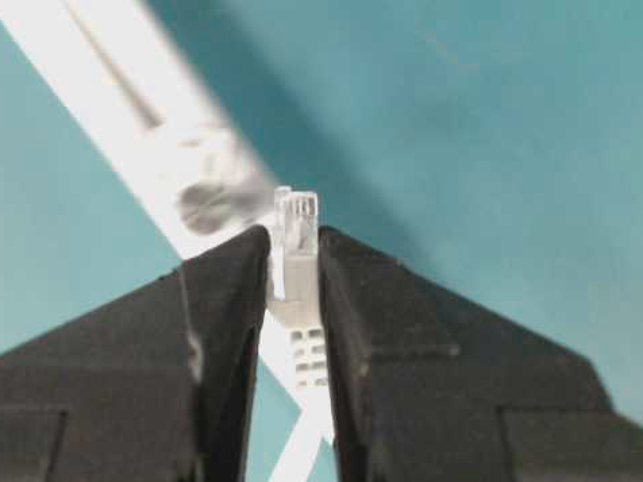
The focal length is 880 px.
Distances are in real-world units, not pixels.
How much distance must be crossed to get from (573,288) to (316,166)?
0.086m

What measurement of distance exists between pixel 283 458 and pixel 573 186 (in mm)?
121

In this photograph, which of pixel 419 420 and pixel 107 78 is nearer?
pixel 419 420

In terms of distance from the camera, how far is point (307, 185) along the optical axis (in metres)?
0.267

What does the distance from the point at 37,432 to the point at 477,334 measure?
46mm

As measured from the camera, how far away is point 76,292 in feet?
0.864

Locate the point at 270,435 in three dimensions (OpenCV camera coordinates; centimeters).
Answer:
(-1.5, 5.9, 26.5)

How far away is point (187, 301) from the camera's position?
10.1 cm

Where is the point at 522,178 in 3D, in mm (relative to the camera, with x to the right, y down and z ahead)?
(61, -19, 269)

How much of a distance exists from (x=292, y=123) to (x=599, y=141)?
0.094 meters

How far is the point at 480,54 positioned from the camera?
0.270m

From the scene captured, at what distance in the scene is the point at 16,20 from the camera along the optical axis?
0.227 metres

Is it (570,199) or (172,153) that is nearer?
(172,153)

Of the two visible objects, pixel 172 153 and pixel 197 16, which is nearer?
pixel 172 153

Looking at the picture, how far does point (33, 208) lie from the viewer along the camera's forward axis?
263 millimetres

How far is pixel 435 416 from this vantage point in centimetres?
7.8

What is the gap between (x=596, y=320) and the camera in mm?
268

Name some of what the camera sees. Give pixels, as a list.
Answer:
- cable (287, 475)
- small clear plug (296, 245)
